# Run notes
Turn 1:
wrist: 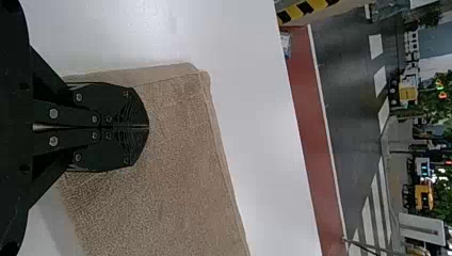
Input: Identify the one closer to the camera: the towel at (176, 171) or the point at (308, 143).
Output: the towel at (176, 171)
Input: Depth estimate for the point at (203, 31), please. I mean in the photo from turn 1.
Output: 27.6cm
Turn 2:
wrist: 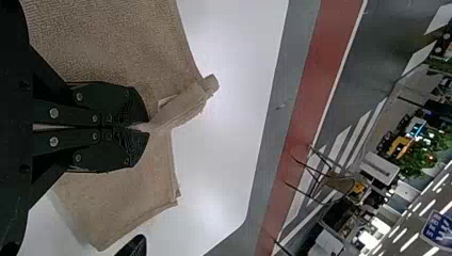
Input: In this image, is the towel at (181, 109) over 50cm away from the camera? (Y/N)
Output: N
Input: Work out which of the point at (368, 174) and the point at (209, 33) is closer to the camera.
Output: the point at (209, 33)
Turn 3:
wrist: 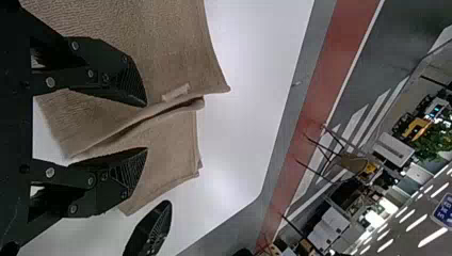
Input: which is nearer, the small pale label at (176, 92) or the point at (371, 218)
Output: the small pale label at (176, 92)
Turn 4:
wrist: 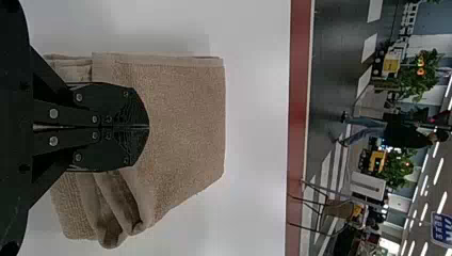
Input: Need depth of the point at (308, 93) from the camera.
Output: 311.7cm
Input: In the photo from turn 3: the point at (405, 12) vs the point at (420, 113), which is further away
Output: the point at (420, 113)
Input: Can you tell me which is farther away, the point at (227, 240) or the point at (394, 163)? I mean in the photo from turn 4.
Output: the point at (394, 163)
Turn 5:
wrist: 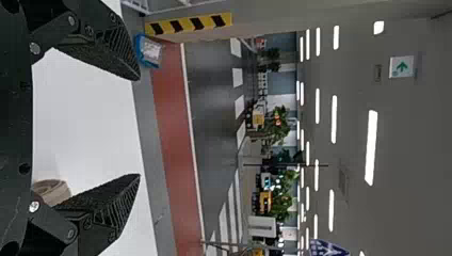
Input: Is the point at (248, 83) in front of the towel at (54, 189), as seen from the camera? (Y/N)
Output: N
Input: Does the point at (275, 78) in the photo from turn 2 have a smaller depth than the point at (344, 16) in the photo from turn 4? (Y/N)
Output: Y
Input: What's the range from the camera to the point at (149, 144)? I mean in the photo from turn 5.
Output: 213.9cm
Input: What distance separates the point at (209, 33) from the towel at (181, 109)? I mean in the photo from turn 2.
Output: 11.8cm
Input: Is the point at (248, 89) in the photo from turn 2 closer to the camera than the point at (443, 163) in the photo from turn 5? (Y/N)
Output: Y
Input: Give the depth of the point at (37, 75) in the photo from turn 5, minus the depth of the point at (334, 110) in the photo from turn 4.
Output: -415.5cm
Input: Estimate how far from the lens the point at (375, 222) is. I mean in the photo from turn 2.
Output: 824.6cm
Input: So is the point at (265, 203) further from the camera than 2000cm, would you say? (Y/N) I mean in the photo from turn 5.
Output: N
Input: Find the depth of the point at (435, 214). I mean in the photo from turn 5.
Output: 233.0cm
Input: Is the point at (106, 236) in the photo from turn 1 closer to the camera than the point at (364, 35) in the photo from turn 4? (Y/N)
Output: Y
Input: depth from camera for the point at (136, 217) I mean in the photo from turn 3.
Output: 45.3cm
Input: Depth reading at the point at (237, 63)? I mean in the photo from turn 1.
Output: 32.1cm
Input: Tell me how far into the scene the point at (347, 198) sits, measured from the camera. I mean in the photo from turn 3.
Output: 814.0cm
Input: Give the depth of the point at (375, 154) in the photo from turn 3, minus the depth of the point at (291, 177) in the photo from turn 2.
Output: 341.4cm
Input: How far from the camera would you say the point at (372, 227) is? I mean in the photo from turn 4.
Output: 833.6cm
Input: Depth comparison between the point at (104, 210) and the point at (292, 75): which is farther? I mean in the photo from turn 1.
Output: the point at (292, 75)
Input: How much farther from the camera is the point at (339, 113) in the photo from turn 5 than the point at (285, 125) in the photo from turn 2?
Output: 305.1cm
